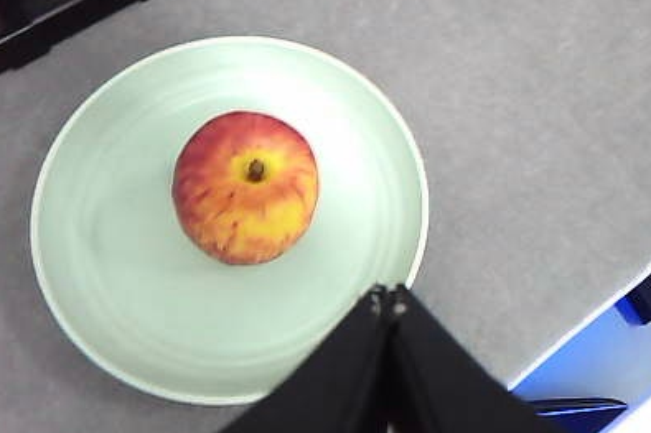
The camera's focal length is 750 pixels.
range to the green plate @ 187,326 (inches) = 15
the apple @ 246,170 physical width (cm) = 7
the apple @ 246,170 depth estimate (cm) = 35
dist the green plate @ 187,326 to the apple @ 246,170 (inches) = 4
